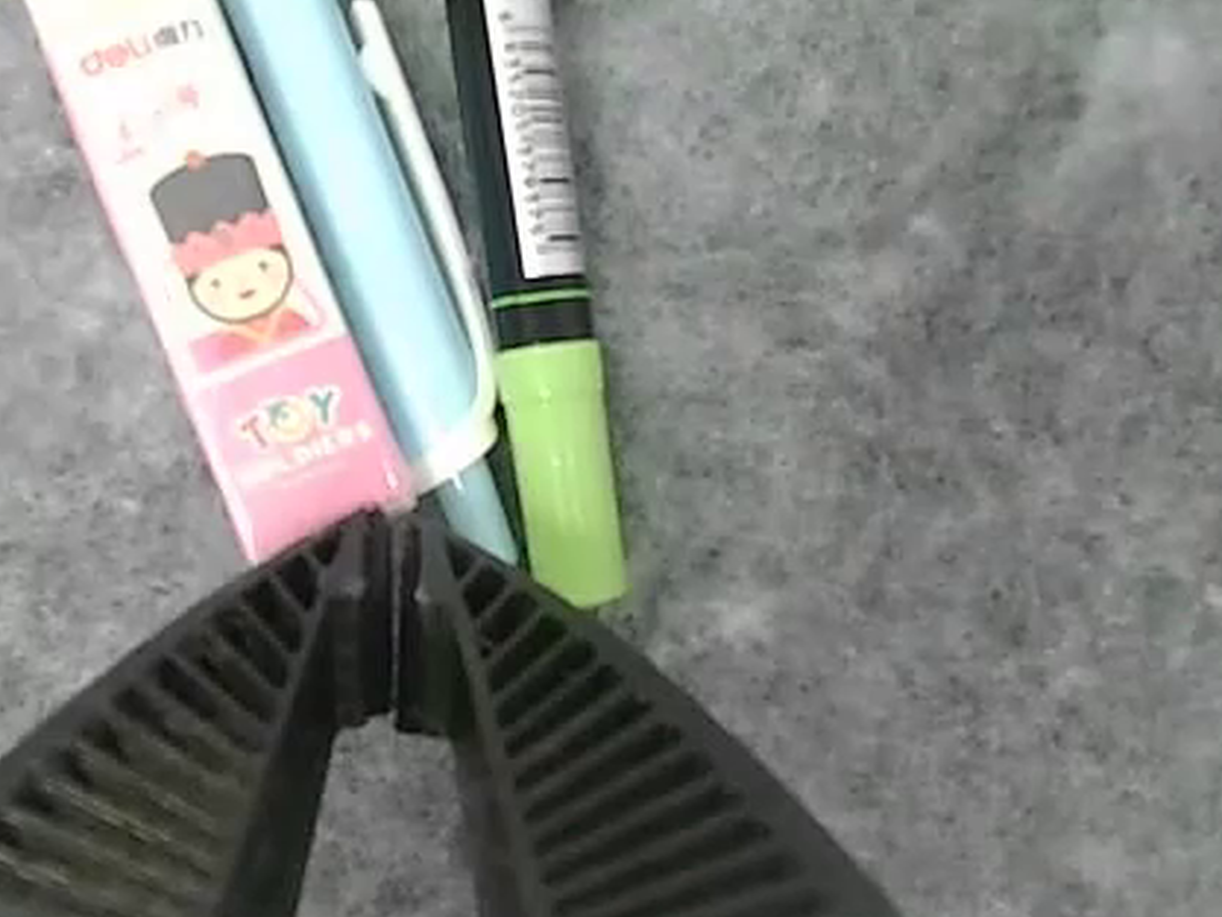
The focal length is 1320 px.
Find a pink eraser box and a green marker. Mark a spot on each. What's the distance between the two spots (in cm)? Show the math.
Pink eraser box: pixel (209, 268), depth ~ 12.0 cm
Green marker: pixel (514, 159), depth ~ 12.8 cm
Difference across the image ~ 3.0 cm
Depth difference = 12.8 - 12.0 = 0.8 cm
Straight-line distance = sqrt(difference across the image**2 + depth difference**2) = sqrt(3.0**2 + 0.8**2) = 3.1 cm
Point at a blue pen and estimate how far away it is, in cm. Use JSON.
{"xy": [300, 57], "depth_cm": 12.8}
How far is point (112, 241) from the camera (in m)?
0.134
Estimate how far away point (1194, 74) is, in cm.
14.8
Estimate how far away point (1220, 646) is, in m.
0.144
